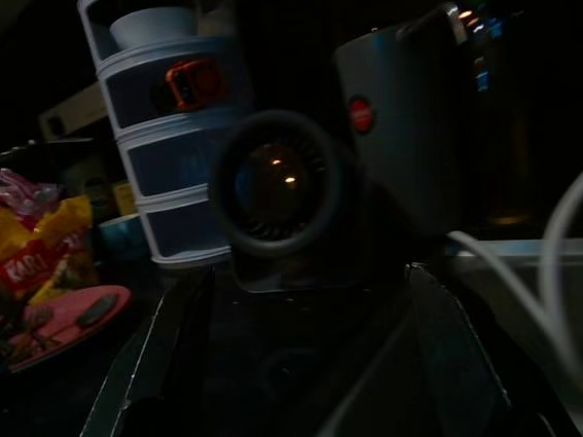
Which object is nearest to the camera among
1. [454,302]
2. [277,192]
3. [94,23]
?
[454,302]

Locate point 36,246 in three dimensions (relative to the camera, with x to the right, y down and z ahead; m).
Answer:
(-0.389, 0.042, 0.616)

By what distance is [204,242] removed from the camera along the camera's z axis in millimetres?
653

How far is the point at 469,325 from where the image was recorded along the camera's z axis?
0.078m

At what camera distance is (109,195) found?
2.843 feet

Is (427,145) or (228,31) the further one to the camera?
(228,31)

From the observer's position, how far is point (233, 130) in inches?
16.70

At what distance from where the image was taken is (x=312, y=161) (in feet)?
1.291

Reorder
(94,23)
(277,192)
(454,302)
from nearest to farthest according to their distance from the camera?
(454,302), (277,192), (94,23)

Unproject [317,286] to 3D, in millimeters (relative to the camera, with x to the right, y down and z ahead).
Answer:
(25, 68, 424)

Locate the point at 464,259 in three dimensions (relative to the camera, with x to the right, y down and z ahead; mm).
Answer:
(199, 47, 483)

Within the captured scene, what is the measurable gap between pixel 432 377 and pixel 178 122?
560 millimetres

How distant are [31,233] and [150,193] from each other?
0.194 meters

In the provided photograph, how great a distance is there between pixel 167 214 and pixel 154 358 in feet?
1.954

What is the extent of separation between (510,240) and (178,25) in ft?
1.736

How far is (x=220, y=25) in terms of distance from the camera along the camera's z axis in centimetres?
62.9

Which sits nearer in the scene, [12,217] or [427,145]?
[427,145]

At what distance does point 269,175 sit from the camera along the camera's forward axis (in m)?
0.413

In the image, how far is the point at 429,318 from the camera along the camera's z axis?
0.094m

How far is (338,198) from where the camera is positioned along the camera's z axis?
0.380m

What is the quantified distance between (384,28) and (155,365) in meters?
0.489

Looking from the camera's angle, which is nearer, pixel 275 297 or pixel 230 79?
pixel 275 297

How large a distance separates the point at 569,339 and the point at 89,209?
701 mm
